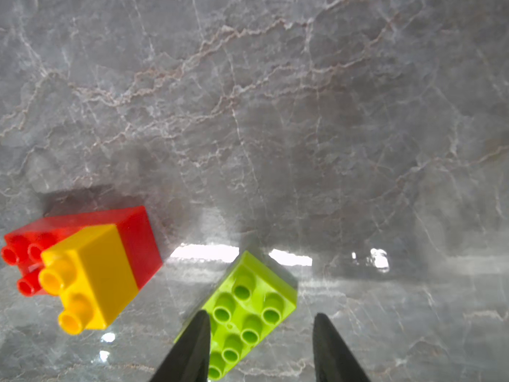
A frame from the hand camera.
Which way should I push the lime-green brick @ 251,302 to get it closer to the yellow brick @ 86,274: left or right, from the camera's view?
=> Left
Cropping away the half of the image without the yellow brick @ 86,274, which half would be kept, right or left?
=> Left
